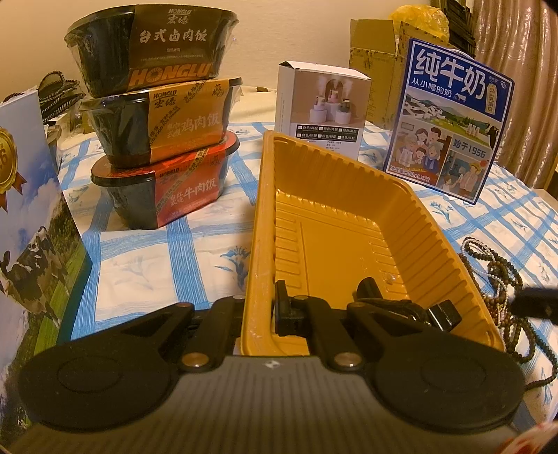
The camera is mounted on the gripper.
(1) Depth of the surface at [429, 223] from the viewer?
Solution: About 26.1 cm.
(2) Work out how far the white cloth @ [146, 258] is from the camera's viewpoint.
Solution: About 26.0 cm.
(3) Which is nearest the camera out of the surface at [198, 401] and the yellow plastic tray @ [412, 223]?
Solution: The surface at [198, 401].
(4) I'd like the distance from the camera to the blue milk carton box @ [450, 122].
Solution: About 37.5 cm.
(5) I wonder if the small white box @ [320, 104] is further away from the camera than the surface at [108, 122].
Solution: Yes.
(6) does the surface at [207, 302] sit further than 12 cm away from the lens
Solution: Yes.
